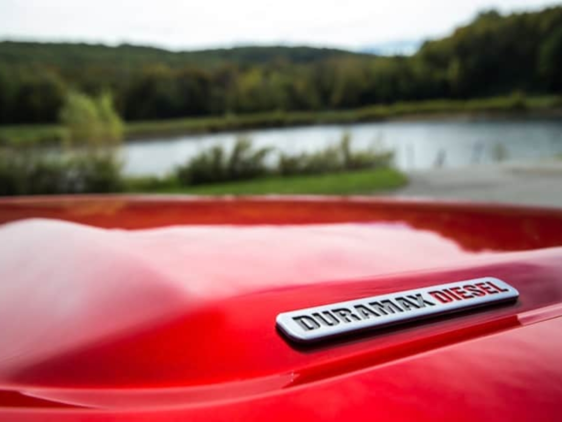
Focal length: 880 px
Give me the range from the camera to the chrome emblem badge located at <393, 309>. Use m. about 0.663 metres
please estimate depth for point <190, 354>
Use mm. about 658 millimetres
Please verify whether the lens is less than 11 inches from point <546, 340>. nope
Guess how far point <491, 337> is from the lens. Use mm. about 659 millimetres
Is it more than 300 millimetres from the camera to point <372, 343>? yep
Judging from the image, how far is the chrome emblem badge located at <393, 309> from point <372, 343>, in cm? about 3.1 centimetres
